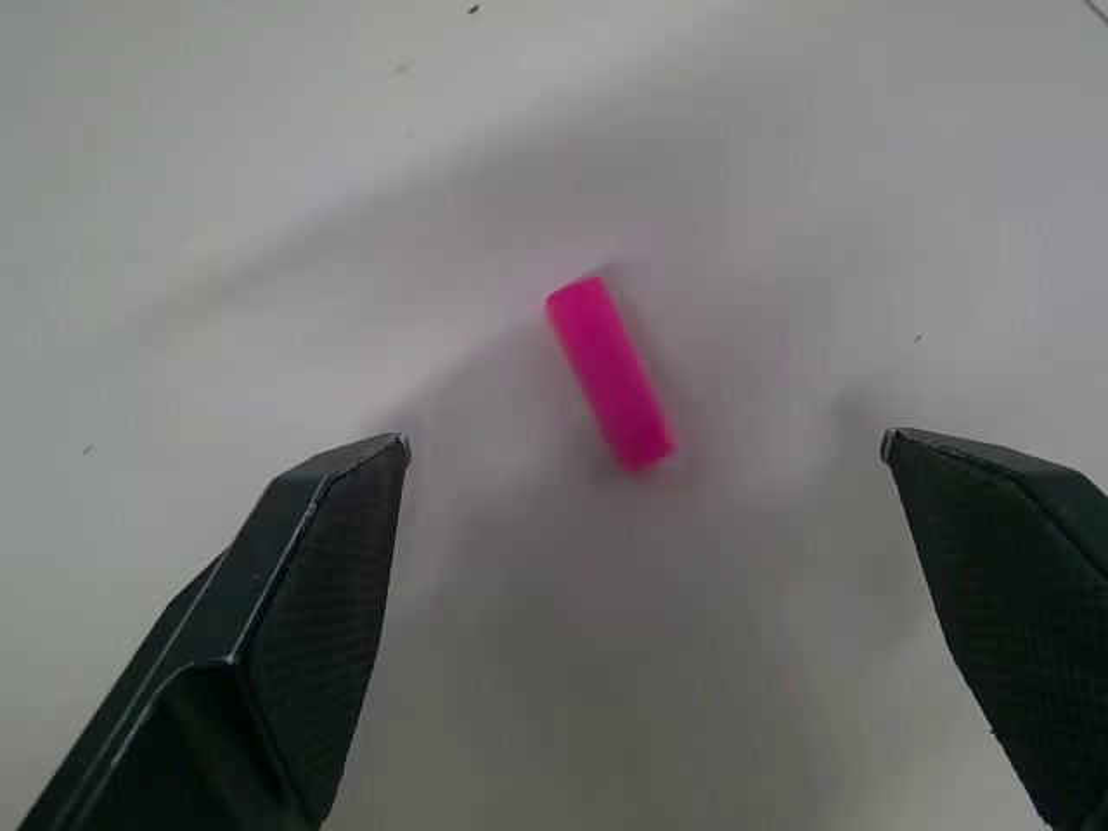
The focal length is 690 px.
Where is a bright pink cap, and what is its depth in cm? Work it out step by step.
Position in the image: (582, 312)
Opposite edges: (569, 284), (652, 464)
Span in pixels = sqrt((652 - 569)**2 + (464 - 284)**2) = 198 px
Actual span ~ 3.2 cm
Distance = focal length * actual span / span in pixels = 690 * 3.2 / 198 = 11.2 cm
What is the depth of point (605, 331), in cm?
11.0
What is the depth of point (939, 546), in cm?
8.9
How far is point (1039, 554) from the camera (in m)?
0.068
